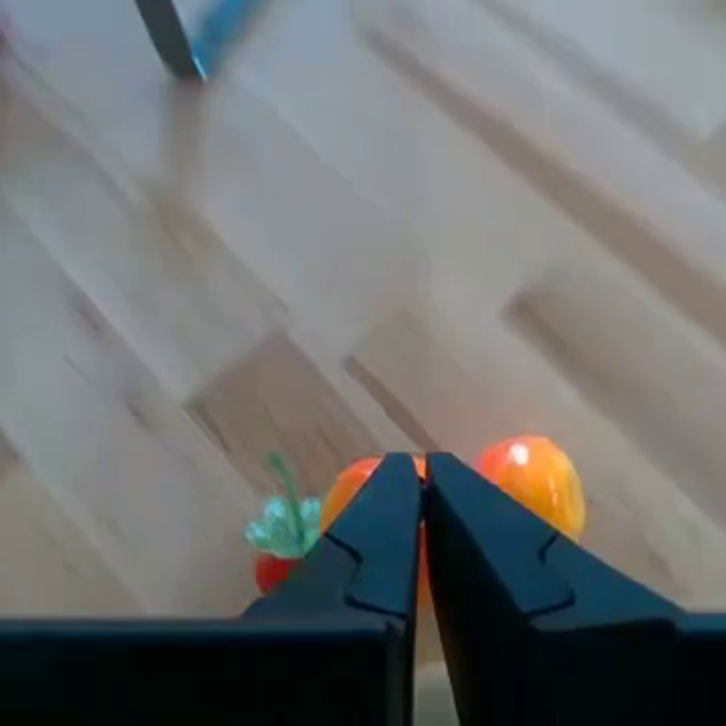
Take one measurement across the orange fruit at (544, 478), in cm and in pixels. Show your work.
True size ≈ 2.6 cm
Opposite edges: (496, 444), (583, 506)
Apparent size = sqrt((583 - 496)^2 + (506 - 444)^2) = 107 px
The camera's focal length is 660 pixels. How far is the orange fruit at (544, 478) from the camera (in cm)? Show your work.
Distance = focal length * true size / apparent size = 660 * 2.6 / 107 = 16.0 cm
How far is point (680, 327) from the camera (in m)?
0.199
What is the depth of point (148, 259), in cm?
20.9
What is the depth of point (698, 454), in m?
0.186
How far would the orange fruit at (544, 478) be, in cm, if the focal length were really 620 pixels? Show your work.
Distance = focal length * true size / apparent size = 620 * 2.6 / 107 = 15.1 cm
